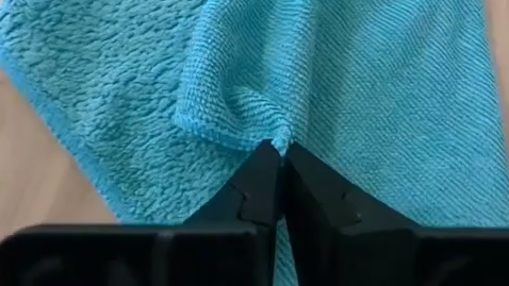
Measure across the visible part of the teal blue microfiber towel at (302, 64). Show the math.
Physical span ≈ 18.7 cm
Edges: (0, 64), (491, 64)
Span in pixels = 491 - 0 = 491 px
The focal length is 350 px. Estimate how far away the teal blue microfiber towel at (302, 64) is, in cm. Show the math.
Depth = focal length · physical span / span in pixels = 350 · 18.7 / 491 = 13.3 cm
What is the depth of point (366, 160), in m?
0.127
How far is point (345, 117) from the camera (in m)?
0.130
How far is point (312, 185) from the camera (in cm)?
7.3
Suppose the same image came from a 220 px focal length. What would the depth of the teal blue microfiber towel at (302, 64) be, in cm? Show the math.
Depth = focal length · physical span / span in pixels = 220 · 18.7 / 491 = 8.4 cm
